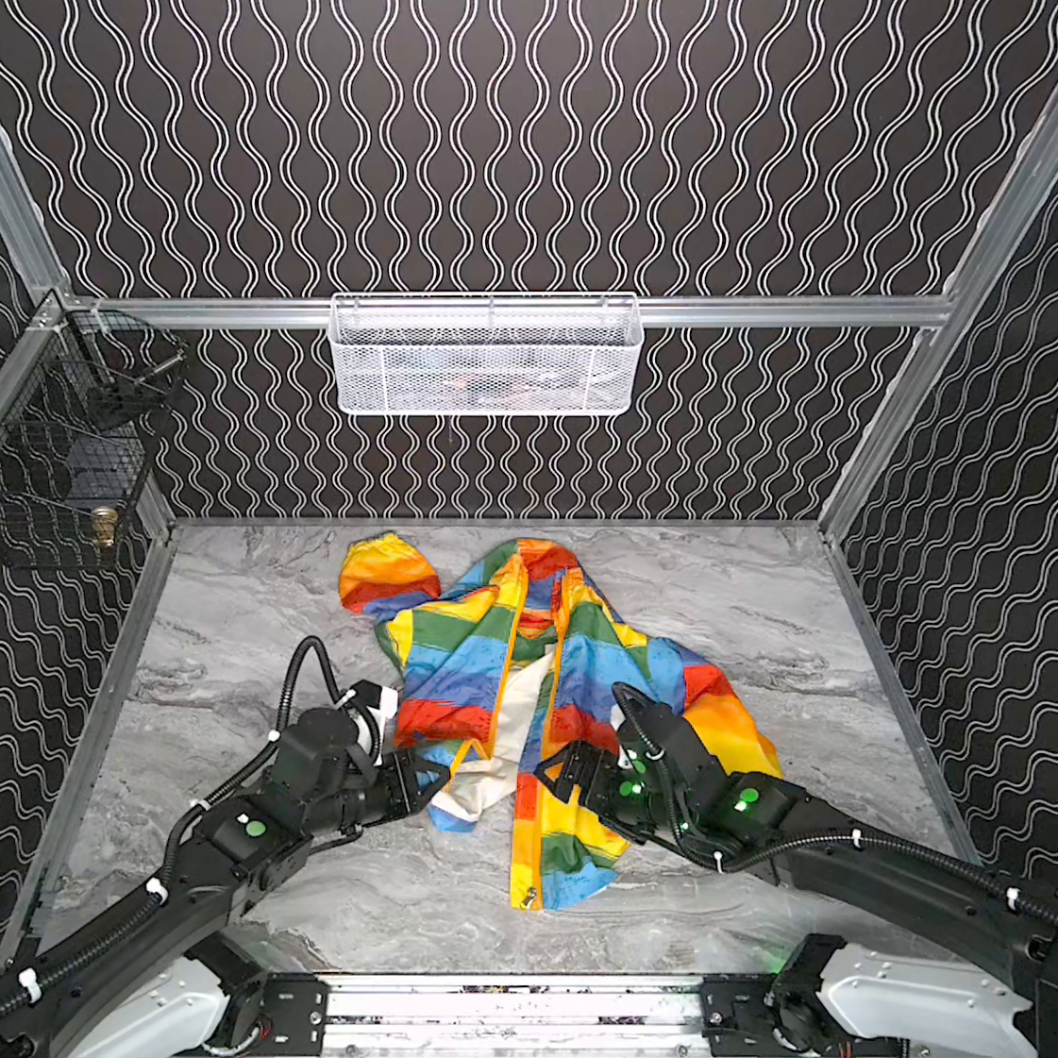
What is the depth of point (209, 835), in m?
0.58
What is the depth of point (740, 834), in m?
0.58
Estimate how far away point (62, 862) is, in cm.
87.8
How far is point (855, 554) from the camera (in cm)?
120.6
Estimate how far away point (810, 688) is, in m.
1.02
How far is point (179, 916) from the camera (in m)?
0.51
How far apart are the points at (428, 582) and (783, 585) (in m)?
0.57
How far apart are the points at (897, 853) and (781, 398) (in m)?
0.76
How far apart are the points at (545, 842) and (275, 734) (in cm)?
41.7
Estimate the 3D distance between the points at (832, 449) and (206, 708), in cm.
105.8
